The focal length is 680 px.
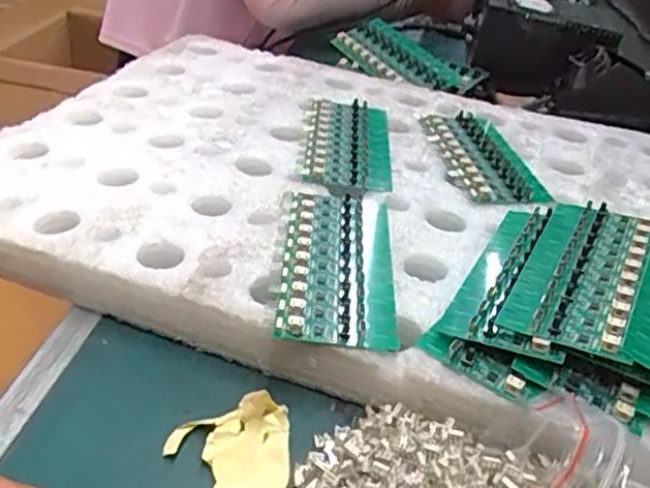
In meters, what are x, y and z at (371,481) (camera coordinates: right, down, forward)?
(0.020, 0.104, 0.298)

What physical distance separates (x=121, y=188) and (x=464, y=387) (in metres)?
0.25

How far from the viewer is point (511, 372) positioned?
0.32 meters

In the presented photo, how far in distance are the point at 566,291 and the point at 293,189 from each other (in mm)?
198

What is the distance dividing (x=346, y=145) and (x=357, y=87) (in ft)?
0.42

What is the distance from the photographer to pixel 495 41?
0.77 metres

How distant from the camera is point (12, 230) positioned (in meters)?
0.39

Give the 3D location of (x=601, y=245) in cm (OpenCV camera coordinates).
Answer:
(17.5, 0.1, 42.8)

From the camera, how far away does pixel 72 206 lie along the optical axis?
0.42 meters

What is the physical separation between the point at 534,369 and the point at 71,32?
2020mm

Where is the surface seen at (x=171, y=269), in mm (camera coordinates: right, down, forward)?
(-84, 14, 372)

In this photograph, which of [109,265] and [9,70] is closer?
[109,265]

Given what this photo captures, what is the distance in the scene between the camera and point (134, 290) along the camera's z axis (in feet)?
1.20

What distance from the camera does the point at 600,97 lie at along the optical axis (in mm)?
637

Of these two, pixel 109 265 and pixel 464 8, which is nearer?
pixel 109 265

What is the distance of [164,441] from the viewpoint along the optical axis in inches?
12.59

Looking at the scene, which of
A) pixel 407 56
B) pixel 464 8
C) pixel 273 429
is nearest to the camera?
pixel 273 429

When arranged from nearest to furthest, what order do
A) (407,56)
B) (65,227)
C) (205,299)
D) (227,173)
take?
(205,299)
(65,227)
(227,173)
(407,56)

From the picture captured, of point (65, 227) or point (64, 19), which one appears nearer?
point (65, 227)

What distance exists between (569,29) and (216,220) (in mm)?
465

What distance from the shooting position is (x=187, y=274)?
370 millimetres

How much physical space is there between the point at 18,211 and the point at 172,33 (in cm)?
56.6

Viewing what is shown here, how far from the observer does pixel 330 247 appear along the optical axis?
0.40m
